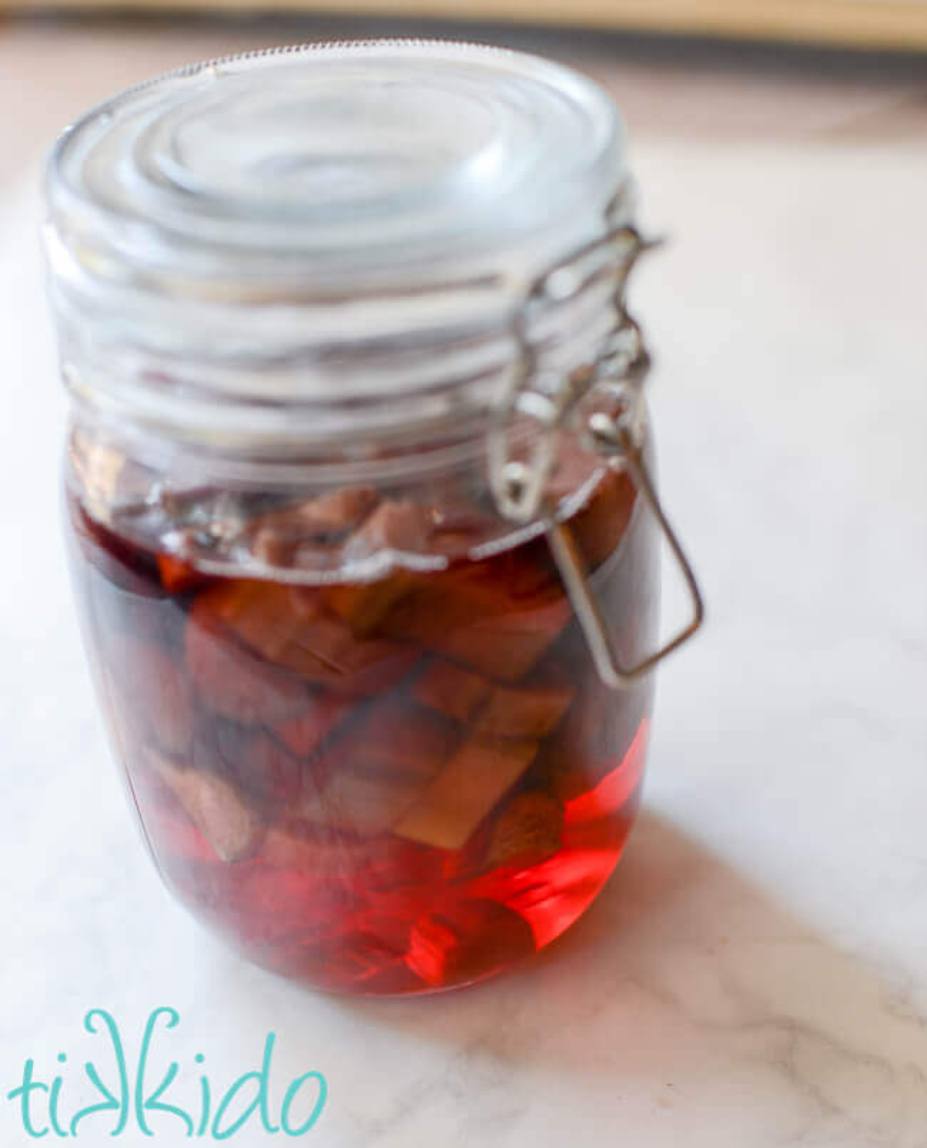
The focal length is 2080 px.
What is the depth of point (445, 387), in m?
0.342
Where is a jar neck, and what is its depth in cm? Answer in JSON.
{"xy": [324, 377], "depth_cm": 33.8}
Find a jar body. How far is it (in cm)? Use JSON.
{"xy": [365, 713], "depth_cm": 36.7}
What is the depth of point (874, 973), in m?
0.424
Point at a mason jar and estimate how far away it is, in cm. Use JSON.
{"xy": [360, 498], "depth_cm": 35.6}
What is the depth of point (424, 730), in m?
0.369
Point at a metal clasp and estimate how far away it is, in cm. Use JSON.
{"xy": [603, 435], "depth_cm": 36.5}
